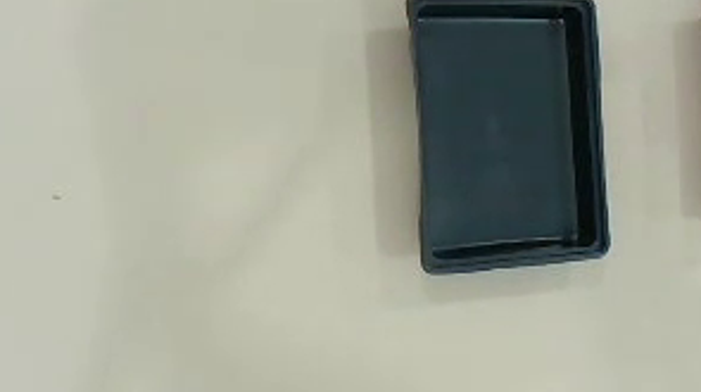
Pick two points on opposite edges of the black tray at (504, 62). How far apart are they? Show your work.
True size ≈ 12.9 cm
Opposite edges: (419, 132), (599, 122)
Size in the image = sqrt((599 - 419)^2 + (132 - 122)^2) = 180 px
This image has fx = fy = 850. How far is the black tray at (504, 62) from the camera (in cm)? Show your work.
Depth = focal length * true size / size in the image = 850 * 12.9 / 180 = 60.9 cm
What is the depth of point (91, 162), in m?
0.520
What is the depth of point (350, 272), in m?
0.581
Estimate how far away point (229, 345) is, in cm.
56.0
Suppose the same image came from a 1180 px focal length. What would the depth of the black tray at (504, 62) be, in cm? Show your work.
Depth = focal length * true size / size in the image = 1180 * 12.9 / 180 = 84.6 cm
